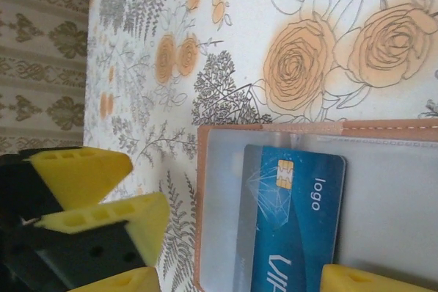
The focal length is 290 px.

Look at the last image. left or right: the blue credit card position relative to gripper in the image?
right
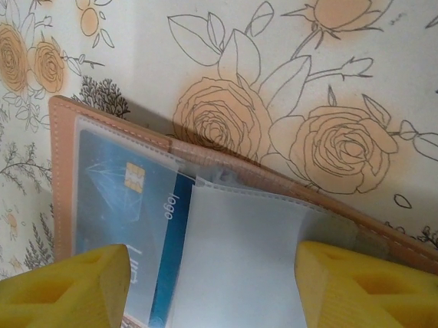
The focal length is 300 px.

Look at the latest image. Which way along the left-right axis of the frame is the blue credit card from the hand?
left
